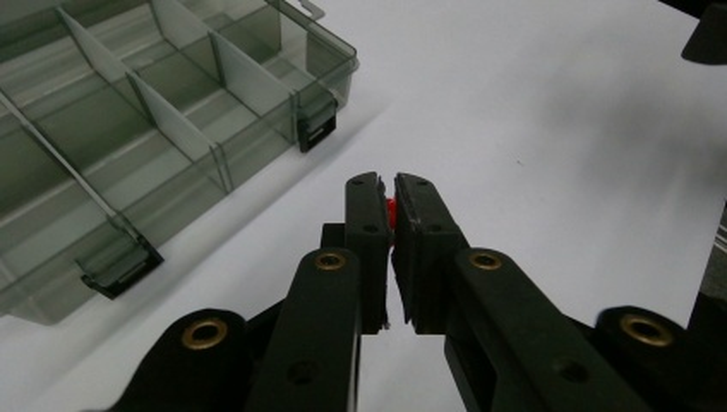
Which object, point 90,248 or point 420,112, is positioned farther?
point 420,112

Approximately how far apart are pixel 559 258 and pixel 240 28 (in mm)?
224

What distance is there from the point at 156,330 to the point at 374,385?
99 millimetres

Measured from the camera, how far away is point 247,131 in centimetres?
17.3

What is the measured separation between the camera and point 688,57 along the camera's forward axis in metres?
0.162

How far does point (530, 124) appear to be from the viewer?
0.257 m

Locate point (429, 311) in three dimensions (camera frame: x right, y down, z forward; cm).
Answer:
(1.4, 2.2, 7.8)

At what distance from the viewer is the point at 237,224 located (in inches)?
7.60

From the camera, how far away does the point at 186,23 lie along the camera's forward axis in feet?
0.699

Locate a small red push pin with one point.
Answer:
(390,210)

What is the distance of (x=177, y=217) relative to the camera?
0.175m

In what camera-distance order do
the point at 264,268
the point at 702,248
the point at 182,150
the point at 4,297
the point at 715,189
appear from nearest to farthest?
1. the point at 4,297
2. the point at 264,268
3. the point at 182,150
4. the point at 702,248
5. the point at 715,189

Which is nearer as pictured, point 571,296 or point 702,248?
point 571,296

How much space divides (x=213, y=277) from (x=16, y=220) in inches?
3.81

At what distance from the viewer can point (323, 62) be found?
228 millimetres

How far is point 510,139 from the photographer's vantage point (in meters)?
0.248

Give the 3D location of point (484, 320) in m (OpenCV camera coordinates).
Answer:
(0.019, 0.017, 0.057)

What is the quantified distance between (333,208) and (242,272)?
5.8 cm
